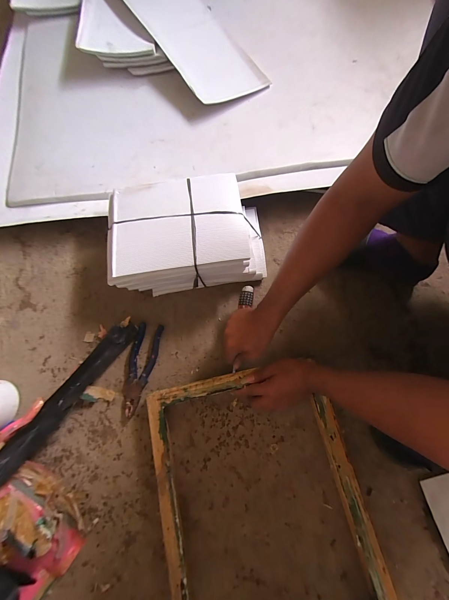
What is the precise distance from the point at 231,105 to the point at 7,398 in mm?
847

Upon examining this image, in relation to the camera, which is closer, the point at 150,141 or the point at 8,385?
the point at 8,385

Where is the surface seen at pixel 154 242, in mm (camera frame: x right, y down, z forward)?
(-140, -114, 495)

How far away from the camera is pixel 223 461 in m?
0.490

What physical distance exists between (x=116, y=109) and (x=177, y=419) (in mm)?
800

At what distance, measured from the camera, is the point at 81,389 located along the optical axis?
51.0 cm

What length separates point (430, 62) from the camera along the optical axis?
0.217 m

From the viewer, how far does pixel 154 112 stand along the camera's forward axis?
0.663 meters

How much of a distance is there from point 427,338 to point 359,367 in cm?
16.7

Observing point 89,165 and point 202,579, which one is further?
point 89,165

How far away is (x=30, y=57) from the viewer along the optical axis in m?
0.722

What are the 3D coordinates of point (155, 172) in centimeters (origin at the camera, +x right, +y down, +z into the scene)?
(-17.0, -31.4, 61.2)

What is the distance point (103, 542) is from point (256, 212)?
73.5 cm

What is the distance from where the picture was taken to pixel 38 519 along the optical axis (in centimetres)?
42.3

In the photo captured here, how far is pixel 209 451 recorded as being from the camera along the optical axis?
49.7cm

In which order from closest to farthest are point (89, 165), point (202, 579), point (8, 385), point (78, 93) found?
point (202, 579), point (8, 385), point (89, 165), point (78, 93)

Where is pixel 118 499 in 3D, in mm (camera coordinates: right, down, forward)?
(-199, 374, 467)

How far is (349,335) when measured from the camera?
0.557 metres

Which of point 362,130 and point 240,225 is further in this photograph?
point 362,130

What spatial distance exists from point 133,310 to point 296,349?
15.05 inches

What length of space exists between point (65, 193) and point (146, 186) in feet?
0.704

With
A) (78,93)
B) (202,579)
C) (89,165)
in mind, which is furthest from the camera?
(78,93)

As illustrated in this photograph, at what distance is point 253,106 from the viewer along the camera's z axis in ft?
2.141
